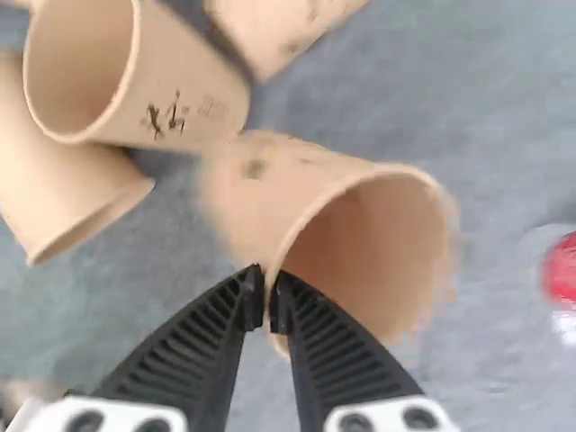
depth to the spot at pixel 239,98 (cm) = 24.3
depth to the spot at pixel 310,312 (cm) = 11.0
depth to the spot at pixel 551,406 (cm) = 37.3
depth to the spot at pixel 314,59 (cm) = 26.7
depth to the spot at pixel 471,303 (cm) = 33.4
depth to the spot at pixel 315,389 (cm) = 8.5
direct distance the spot at pixel 314,59–the spot at pixel 315,389 (cm) = 23.0
